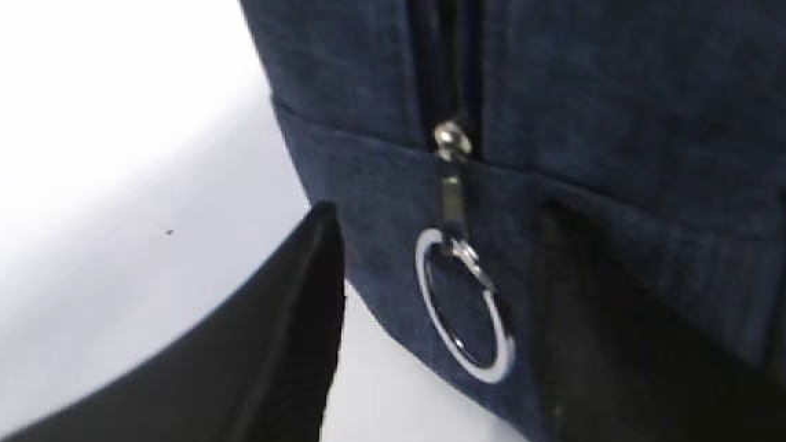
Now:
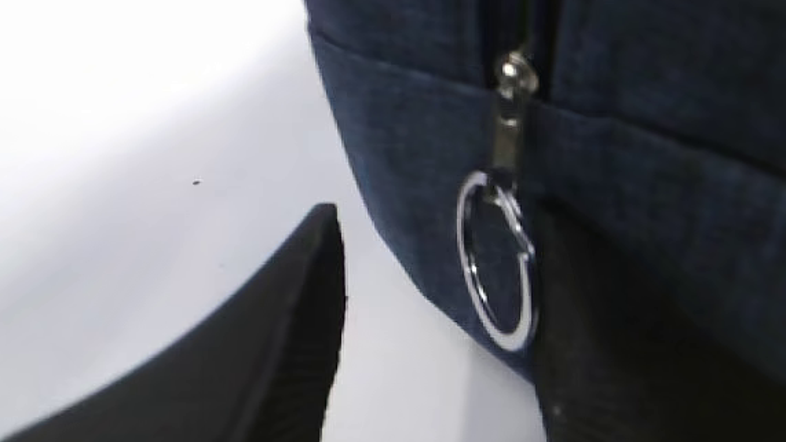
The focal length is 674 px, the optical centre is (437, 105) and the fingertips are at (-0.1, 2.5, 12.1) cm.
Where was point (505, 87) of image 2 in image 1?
[444, 150]
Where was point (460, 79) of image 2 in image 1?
[406, 144]
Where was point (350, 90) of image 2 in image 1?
[311, 153]
